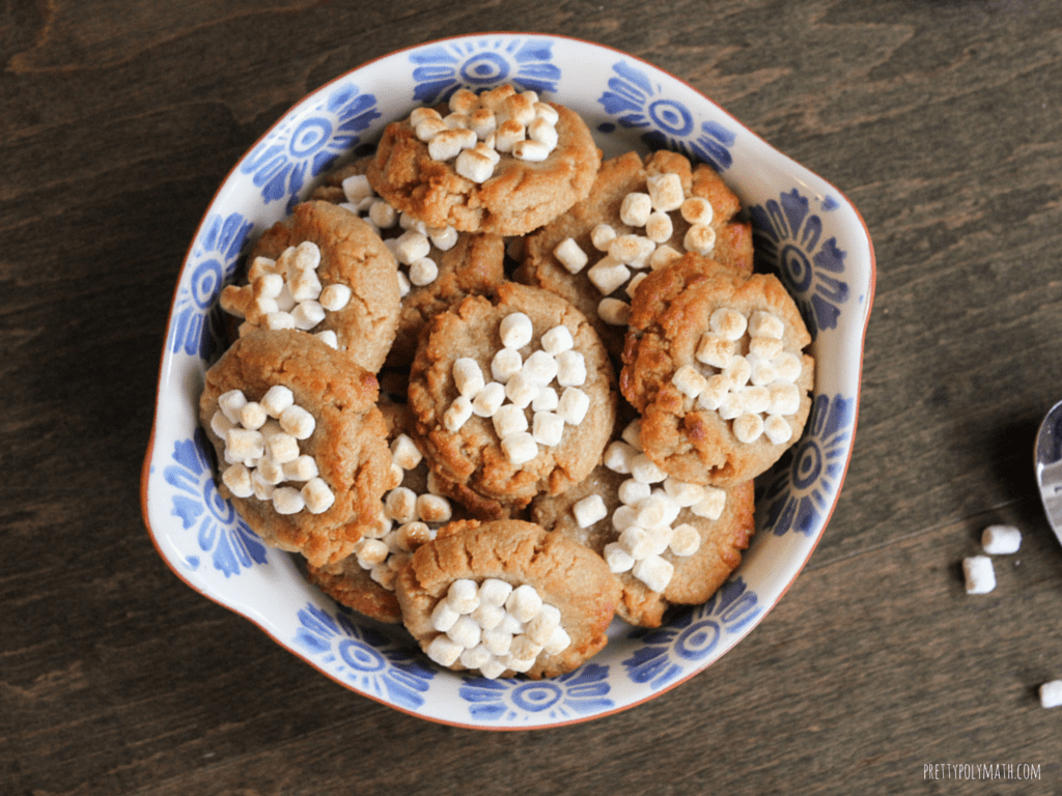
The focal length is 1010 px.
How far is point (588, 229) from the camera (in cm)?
32.5
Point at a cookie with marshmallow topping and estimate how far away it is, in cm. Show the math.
Location: (298, 442)
Endpoints: (253, 332), (342, 557)
Size in the image = √((342 - 253)² + (557 - 332)²) = 242 px
Real size ≈ 7.0 cm
Distance = focal length × real size / size in the image = 1010 × 7.0 / 242 = 29.2 cm
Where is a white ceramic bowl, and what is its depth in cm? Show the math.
Location: (619, 123)
Endpoints: (184, 579), (832, 187)
Size in the image = √((832 - 184)² + (579 - 187)²) = 757 px
Real size ≈ 23.2 cm
Distance = focal length × real size / size in the image = 1010 × 23.2 / 757 = 31.0 cm
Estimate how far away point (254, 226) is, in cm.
32.0
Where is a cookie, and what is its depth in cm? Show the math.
Location: (635, 235)
Endpoints: (525, 282), (728, 189)
Size in the image = √((728 - 525)² + (282 - 189)²) = 223 px
Real size ≈ 7.1 cm
Distance = focal length × real size / size in the image = 1010 × 7.1 / 223 = 32.2 cm
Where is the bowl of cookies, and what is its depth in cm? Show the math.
Location: (507, 384)
Endpoints: (151, 532), (864, 229)
Size in the image = √((864 - 151)² + (532 - 229)²) = 775 px
Real size ≈ 23.5 cm
Distance = focal length × real size / size in the image = 1010 × 23.5 / 775 = 30.6 cm
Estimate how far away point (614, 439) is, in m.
0.321
